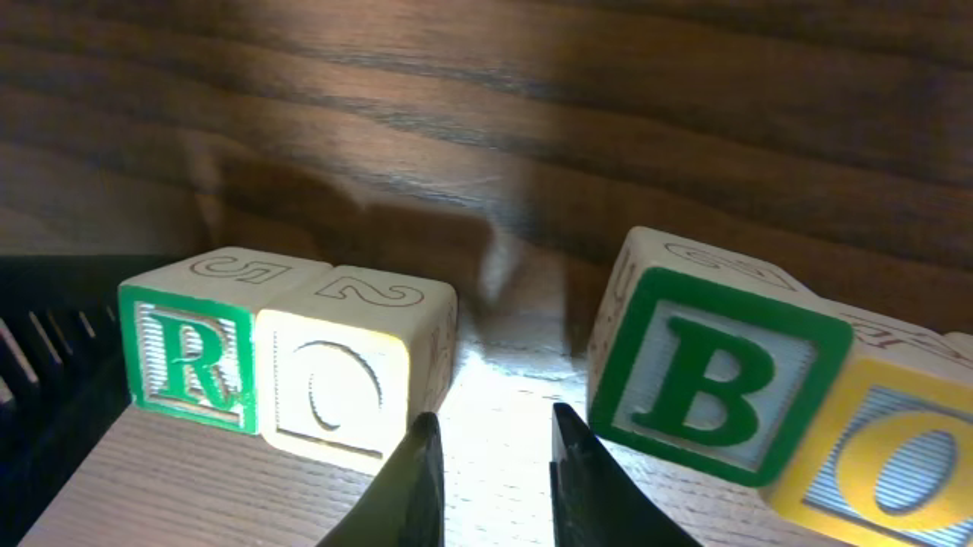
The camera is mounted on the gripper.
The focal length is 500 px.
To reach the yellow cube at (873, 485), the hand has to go right.
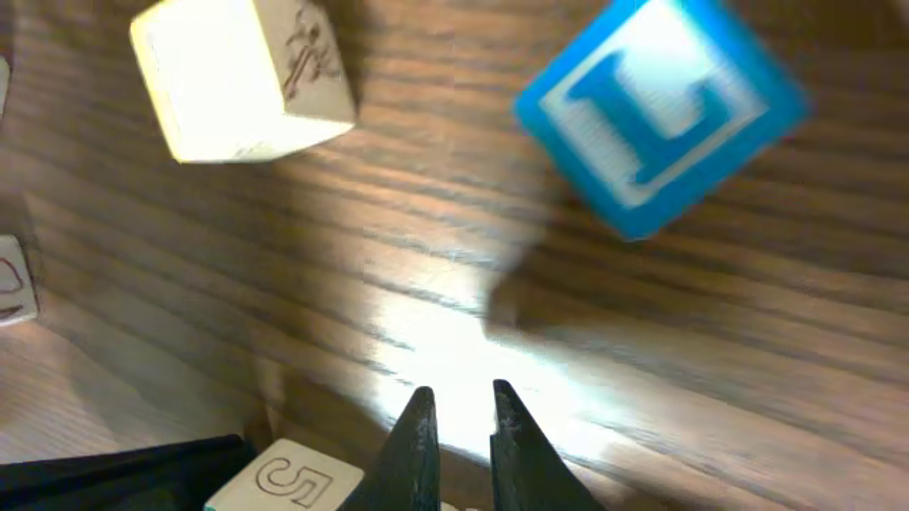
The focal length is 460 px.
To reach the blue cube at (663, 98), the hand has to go right.
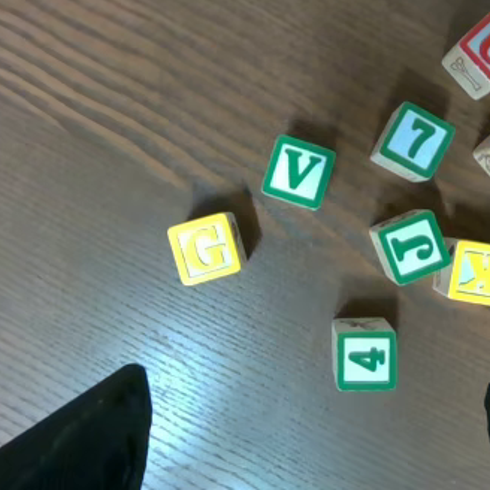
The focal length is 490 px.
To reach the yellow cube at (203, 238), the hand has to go left.
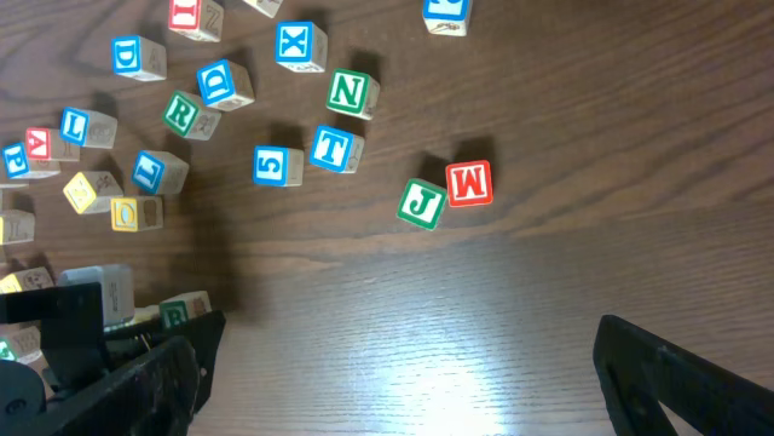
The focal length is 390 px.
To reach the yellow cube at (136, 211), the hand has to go left.
